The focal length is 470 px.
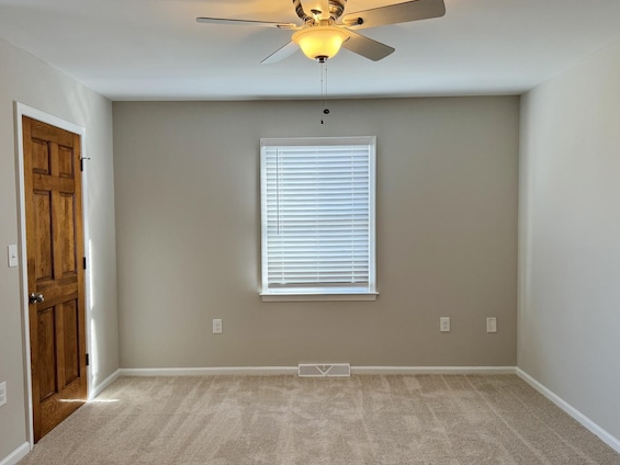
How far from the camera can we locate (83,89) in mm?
3649

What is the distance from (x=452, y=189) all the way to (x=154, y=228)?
2703 millimetres

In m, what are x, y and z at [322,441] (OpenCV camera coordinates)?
(0.08, 1.32, 2.93)

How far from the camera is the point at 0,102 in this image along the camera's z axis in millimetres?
2642

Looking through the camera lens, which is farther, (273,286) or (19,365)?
(273,286)

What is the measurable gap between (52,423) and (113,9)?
8.66 ft

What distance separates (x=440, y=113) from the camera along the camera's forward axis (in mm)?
4195

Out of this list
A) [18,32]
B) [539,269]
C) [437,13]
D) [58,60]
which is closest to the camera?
[437,13]

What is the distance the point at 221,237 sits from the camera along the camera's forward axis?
423 centimetres

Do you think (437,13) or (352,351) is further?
(352,351)

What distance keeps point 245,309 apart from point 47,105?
224 centimetres

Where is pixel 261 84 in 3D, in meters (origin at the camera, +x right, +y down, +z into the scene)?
(-0.38, -1.15, 3.68)

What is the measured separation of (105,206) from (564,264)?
145 inches

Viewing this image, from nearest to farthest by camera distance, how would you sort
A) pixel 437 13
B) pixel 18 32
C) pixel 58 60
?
pixel 437 13, pixel 18 32, pixel 58 60

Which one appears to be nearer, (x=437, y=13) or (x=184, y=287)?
(x=437, y=13)

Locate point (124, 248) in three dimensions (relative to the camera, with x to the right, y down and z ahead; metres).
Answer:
(-1.68, 0.15, 4.23)

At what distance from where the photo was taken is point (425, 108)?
420 cm

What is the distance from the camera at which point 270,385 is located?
3961 millimetres

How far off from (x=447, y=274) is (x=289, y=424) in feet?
6.43

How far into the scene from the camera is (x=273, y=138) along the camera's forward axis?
4.20 meters

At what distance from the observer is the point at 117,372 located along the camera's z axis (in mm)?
4204

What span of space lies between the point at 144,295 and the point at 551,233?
11.4 feet

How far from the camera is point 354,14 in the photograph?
76.4 inches
